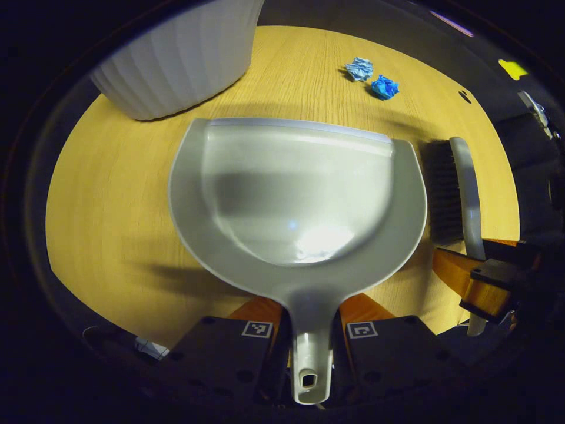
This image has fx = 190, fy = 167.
Can you tell if the point at (x=299, y=320) is more than 200 mm away from the camera? True or false?
Answer:
false
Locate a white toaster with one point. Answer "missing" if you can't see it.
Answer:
missing
Point to the grey dustpan, then give the depth in millimeters. Answer "missing" if you can't see it.
Answer:
(x=298, y=188), 156 mm
So how far is the point at (x=308, y=96) from the small grey broom at (x=465, y=182)? Answer "missing" if you can't see it.
Answer:
Close to 209 mm.
The point at (x=226, y=188) — depth?
Answer:
Somewhere near 155 mm.
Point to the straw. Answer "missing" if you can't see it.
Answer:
missing
